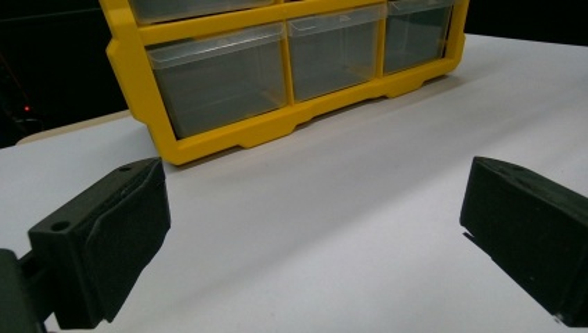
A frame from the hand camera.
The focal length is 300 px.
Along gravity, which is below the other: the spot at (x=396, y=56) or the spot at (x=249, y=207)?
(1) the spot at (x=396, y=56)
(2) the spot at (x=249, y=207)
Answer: (2) the spot at (x=249, y=207)
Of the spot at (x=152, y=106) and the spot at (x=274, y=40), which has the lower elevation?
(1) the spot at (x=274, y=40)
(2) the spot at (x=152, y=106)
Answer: (2) the spot at (x=152, y=106)
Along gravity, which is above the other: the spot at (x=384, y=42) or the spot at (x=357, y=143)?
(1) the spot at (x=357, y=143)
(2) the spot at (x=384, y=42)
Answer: (2) the spot at (x=384, y=42)
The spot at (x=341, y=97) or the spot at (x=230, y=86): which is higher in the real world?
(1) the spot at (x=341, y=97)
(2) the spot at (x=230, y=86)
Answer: (2) the spot at (x=230, y=86)
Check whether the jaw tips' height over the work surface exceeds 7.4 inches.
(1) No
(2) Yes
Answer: (1) No
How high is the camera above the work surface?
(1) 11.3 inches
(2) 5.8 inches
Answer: (2) 5.8 inches
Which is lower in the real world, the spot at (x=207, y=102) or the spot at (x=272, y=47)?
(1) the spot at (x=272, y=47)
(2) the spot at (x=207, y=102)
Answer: (2) the spot at (x=207, y=102)
